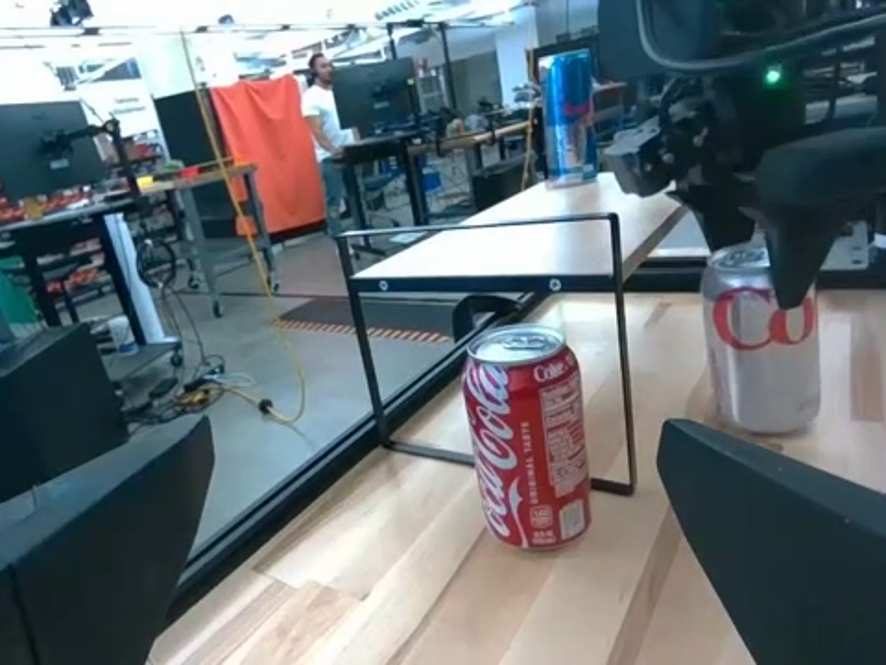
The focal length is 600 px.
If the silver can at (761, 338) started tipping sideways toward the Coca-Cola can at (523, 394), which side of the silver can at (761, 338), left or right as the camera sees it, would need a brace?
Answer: left
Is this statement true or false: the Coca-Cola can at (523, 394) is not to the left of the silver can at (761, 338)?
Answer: false
